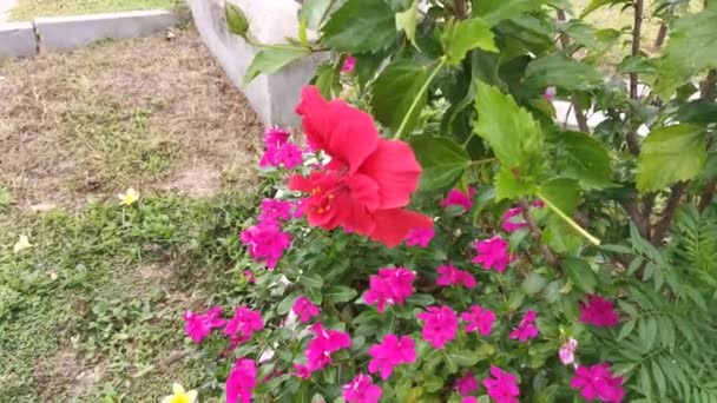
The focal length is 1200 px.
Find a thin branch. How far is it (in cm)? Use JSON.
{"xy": [573, 101], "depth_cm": 127.4}
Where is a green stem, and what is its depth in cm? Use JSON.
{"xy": [419, 97], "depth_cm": 90.1}
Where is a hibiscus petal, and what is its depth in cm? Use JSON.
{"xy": [393, 172], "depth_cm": 80.7}
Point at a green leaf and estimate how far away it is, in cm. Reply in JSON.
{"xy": [507, 130], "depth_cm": 89.2}
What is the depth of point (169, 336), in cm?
187.5
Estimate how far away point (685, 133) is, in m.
1.03
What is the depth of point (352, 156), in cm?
81.2
